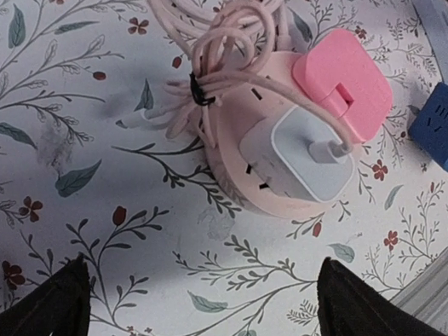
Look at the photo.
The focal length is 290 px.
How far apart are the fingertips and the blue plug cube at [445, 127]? About 21.9 centimeters.
